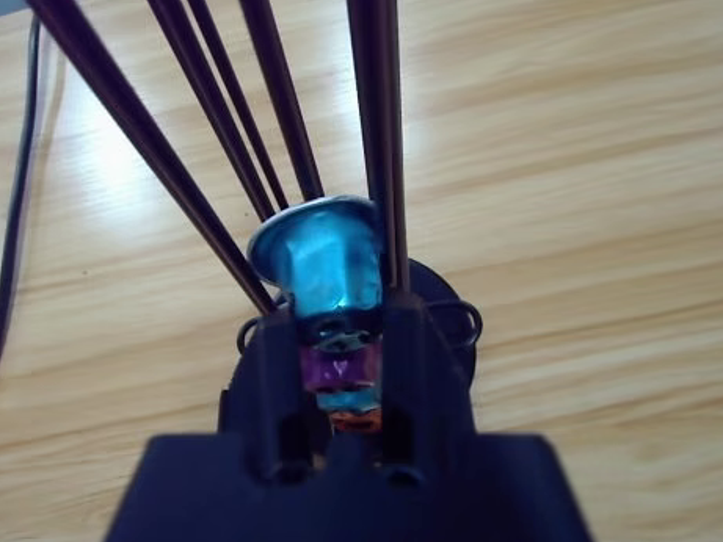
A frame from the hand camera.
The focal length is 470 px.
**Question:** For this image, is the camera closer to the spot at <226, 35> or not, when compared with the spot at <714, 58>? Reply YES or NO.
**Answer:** NO.

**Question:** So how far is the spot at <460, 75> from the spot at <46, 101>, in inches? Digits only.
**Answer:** 11.7

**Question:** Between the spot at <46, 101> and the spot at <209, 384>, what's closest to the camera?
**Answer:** spot at <209, 384>

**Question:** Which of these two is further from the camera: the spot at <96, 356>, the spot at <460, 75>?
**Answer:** spot at <460, 75>

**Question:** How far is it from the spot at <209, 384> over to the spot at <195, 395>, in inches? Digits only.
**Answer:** 0.4

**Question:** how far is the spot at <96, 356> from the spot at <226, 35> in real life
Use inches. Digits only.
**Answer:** 9.9

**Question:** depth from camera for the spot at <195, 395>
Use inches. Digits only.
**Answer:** 9.2

